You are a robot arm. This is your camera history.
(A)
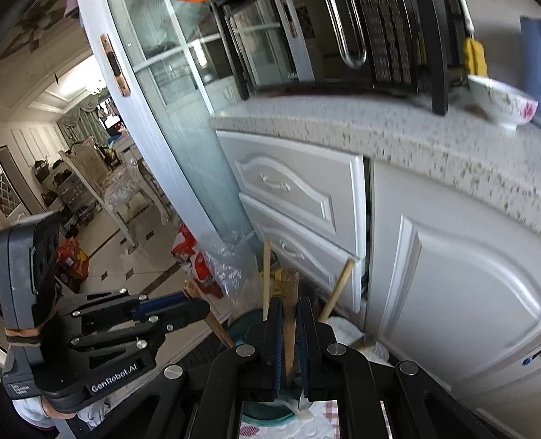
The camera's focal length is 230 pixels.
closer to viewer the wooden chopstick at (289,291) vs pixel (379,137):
The wooden chopstick at (289,291).
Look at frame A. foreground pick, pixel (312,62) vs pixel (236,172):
Pixel (312,62).
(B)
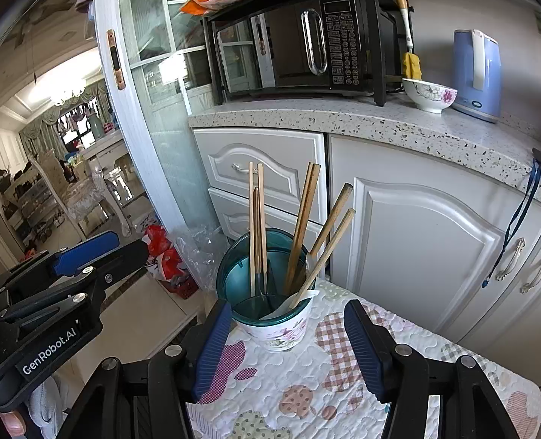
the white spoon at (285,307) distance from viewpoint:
253 mm.
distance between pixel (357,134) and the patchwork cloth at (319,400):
407 mm.
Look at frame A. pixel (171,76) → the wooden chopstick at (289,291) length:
672 mm.
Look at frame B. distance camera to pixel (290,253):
294 mm.
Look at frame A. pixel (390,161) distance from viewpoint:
243 mm.
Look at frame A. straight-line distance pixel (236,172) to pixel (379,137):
490 mm.
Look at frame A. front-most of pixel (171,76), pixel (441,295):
Pixel (441,295).
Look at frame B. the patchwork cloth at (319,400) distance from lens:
231 mm.
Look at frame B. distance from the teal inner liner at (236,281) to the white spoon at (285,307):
84 mm.
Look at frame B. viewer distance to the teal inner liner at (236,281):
304 mm.
